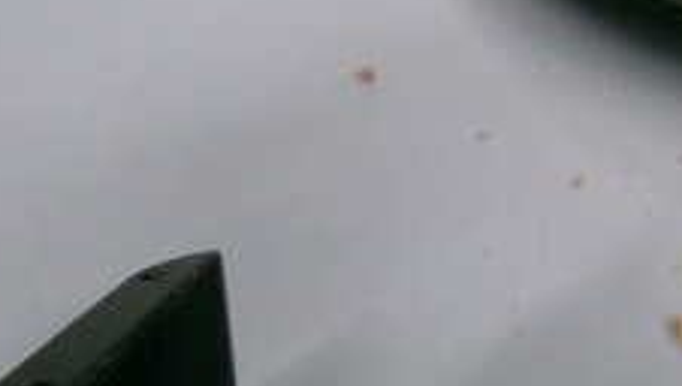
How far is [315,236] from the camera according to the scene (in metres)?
0.137

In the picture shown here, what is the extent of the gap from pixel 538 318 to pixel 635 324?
0.76 inches

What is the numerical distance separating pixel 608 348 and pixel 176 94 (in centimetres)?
11.1

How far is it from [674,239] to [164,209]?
0.353ft

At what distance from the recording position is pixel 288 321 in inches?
4.99

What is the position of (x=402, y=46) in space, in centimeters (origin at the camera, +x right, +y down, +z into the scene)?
(1.6, -3.6, 16.5)

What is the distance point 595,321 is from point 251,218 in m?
0.073

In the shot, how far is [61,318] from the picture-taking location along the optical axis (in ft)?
0.429

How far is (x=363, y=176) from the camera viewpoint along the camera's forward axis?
0.144 m

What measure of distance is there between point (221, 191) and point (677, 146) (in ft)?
0.338

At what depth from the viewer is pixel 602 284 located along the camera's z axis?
0.125 metres

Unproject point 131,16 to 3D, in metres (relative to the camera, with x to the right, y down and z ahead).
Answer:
(-0.051, -0.043, 0.175)

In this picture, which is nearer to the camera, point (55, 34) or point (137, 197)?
point (137, 197)

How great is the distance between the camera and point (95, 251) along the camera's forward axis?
13.8 cm

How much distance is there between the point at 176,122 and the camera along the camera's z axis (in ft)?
0.511

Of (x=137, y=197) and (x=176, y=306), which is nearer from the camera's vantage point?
(x=176, y=306)

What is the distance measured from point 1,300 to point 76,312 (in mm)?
15

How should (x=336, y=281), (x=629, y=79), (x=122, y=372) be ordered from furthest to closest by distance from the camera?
(x=629, y=79) > (x=336, y=281) > (x=122, y=372)

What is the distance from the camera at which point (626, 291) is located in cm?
12.4

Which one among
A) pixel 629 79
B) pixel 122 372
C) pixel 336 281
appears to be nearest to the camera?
pixel 122 372

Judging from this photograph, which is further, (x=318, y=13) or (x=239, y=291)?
(x=318, y=13)

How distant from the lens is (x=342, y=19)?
0.560ft

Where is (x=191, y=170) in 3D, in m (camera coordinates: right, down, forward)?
(-0.031, -0.005, 0.148)
